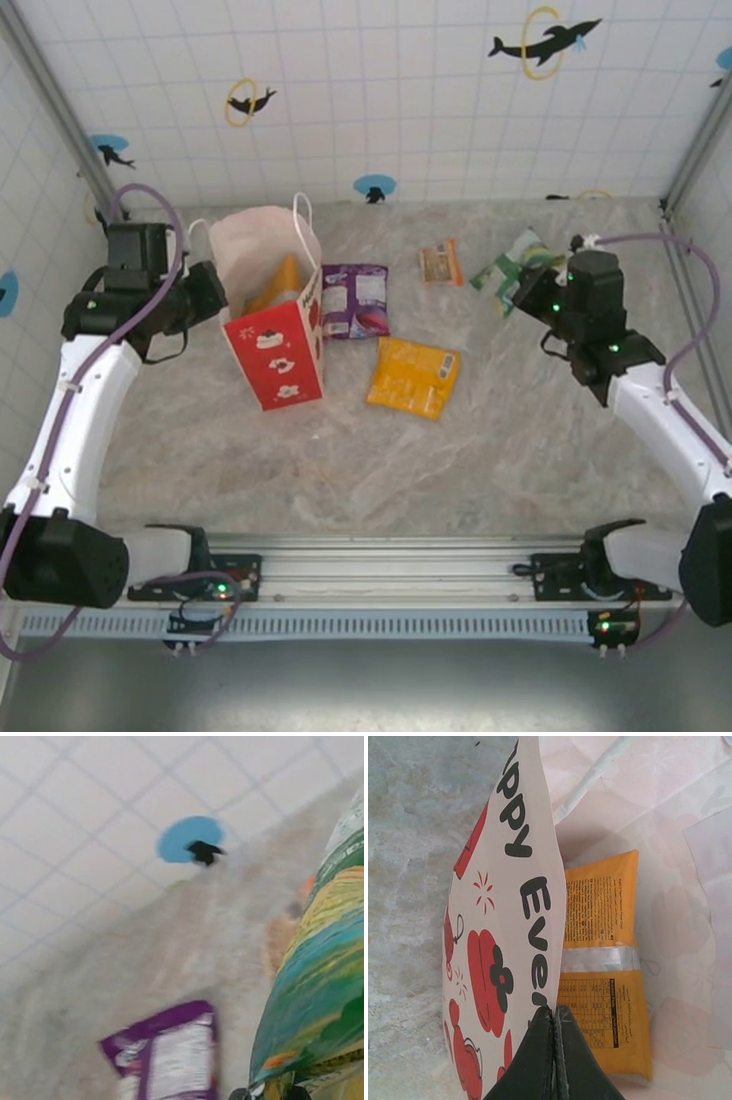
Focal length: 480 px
Estimate the true distance between pixel (90, 918) and pixel (323, 926).
[A] 63 cm
[B] 31 cm
A
Which lies at a shorter distance from the camera: pixel (119, 930) or pixel (323, 926)?
[A] pixel (119, 930)
[B] pixel (323, 926)
B
At what distance from the camera does pixel (283, 995) appear?
[A] 6 cm
[B] 9 cm
B
Estimate, in the real 3D scene, the distance from pixel (283, 832) to pixel (80, 930).
[A] 19 cm
[B] 36 cm
B
Which is closer to the camera if you compare pixel (92, 786) and pixel (80, 930)?
[A] pixel (92, 786)
[B] pixel (80, 930)
A
Could you estimate how far pixel (90, 918) is from the camera?
[A] 70 cm
[B] 34 cm
[C] 17 cm
[D] 8 cm
A
What is the depth value of pixel (283, 832)?
[A] 50 cm
[B] 71 cm
[C] 25 cm
[D] 35 cm
A
